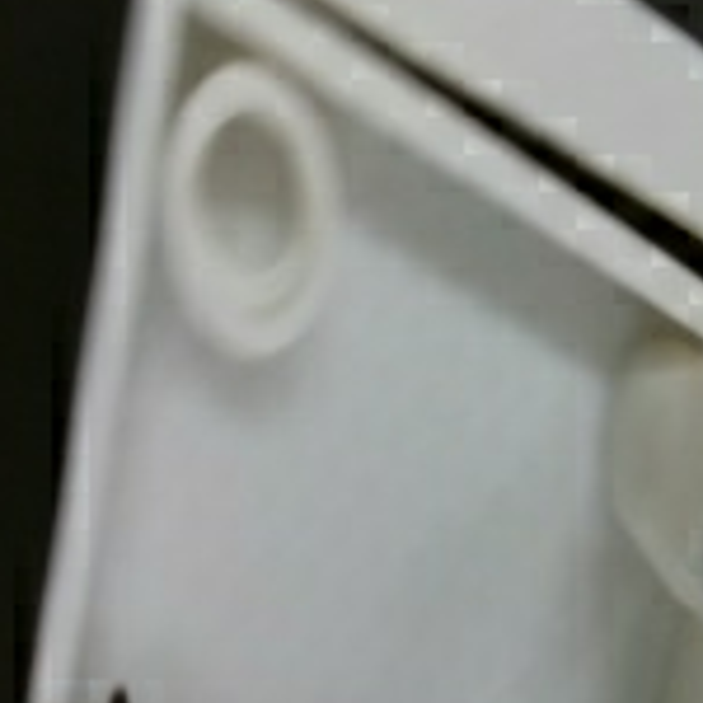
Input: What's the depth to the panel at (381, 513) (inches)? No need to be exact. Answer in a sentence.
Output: From the viewpoint of this photo, the panel at (381, 513) is 7 inches away.
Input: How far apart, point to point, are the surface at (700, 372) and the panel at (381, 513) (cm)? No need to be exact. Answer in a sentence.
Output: The direct distance between the surface at (700, 372) and the panel at (381, 513) works out to 8 centimetres.
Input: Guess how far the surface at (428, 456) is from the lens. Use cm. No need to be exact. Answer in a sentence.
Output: In camera coordinates, the surface at (428, 456) has a depth of 19 centimetres.
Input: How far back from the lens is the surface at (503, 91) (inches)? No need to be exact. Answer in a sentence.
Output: The range from the camera to the surface at (503, 91) is 6 inches.
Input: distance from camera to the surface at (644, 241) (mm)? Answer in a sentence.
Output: In this image, the depth of the surface at (644, 241) is roughly 164 millimetres.
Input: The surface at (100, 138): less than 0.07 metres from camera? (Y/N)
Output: N.
